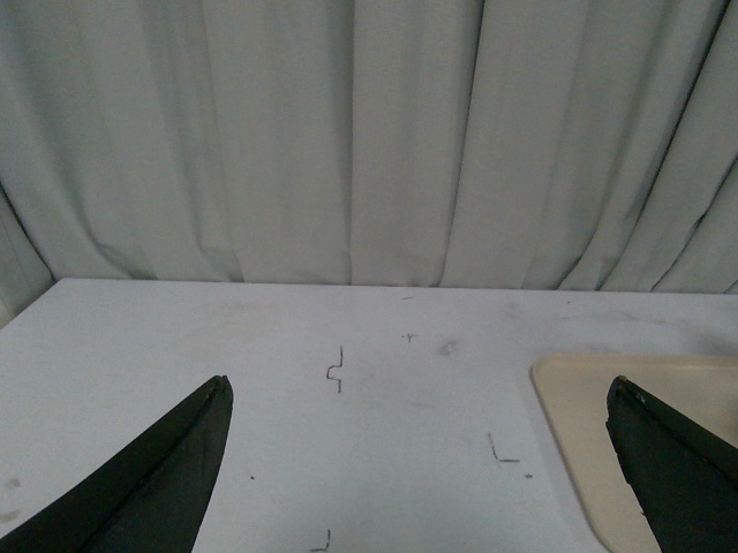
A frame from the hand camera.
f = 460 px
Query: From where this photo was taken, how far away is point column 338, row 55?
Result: roughly 44.6 centimeters
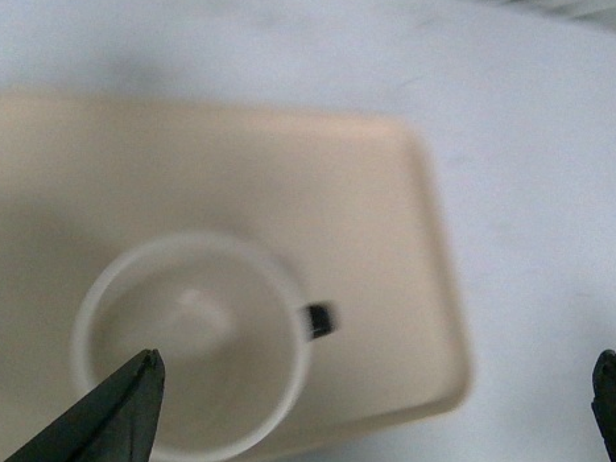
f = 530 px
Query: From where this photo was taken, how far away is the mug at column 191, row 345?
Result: roughly 29.4 centimeters
